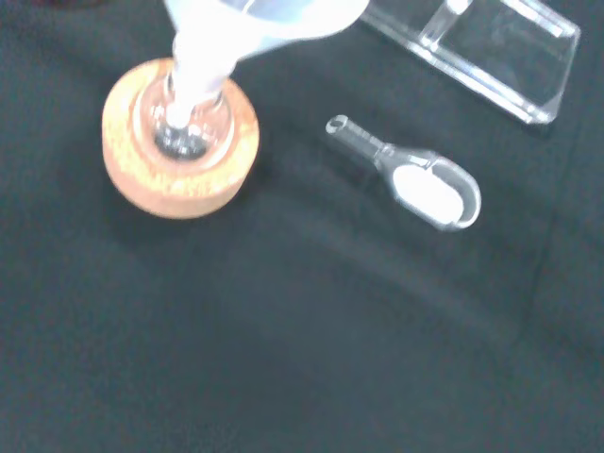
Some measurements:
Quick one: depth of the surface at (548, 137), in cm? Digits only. 41.7
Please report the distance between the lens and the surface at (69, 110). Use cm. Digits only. 31.3
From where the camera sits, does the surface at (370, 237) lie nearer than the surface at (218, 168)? No
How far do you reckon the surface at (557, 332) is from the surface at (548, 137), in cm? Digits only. 14.2
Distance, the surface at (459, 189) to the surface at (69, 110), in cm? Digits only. 23.1
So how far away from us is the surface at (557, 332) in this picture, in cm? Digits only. 36.7
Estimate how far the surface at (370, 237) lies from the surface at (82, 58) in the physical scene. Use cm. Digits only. 19.3
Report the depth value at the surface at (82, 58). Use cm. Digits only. 32.5
